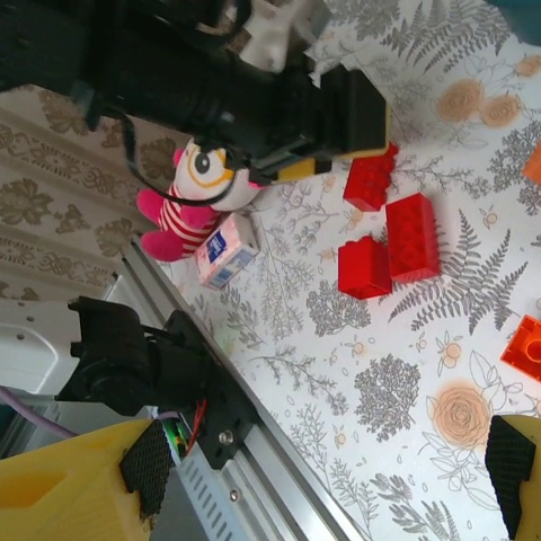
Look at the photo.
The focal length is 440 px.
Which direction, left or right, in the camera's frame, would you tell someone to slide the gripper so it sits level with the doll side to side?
left

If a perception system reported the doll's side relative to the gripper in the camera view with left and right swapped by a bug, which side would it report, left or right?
right

